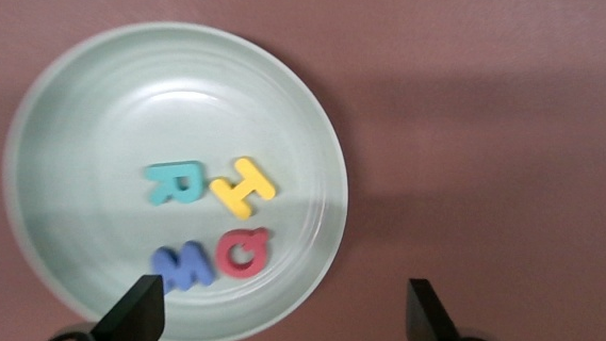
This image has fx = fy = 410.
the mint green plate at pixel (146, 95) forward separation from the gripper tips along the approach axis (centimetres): 9.5
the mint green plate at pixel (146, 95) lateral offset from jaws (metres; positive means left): +0.091
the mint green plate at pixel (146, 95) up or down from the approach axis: up
